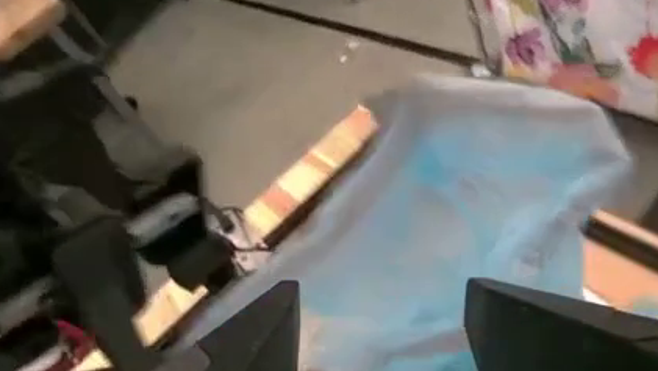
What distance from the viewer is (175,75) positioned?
3623 mm

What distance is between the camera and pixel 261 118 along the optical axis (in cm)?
276.5

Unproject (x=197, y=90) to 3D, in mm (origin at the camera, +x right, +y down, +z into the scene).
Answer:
(-854, -617, 3326)

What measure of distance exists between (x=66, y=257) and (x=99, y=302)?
0.020 meters

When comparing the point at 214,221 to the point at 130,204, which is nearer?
the point at 130,204

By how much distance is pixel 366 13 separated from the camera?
9.898 ft

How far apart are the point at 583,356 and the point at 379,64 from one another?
8.646 feet

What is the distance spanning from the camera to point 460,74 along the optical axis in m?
2.288

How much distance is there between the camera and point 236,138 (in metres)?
2.741

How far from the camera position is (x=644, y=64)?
53.57 inches

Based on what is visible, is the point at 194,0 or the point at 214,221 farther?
the point at 194,0

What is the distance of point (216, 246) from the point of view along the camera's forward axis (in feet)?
0.871

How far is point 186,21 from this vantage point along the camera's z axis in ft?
13.982

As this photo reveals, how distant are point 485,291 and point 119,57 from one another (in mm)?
4820

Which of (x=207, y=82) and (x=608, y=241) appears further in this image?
(x=207, y=82)

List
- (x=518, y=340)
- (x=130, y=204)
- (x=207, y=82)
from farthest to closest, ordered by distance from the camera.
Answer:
(x=207, y=82), (x=130, y=204), (x=518, y=340)

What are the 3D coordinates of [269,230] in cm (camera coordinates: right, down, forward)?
(-10.2, 7.9, 87.0)

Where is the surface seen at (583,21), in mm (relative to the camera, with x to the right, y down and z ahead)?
(708, -455, 1410)

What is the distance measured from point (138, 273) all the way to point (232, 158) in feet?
8.099

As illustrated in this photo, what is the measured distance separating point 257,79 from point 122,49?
204.7cm

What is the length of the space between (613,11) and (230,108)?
83.29 inches

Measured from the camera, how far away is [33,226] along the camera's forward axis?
0.631 ft

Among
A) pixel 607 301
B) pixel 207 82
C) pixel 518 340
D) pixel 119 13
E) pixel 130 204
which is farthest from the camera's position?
pixel 119 13
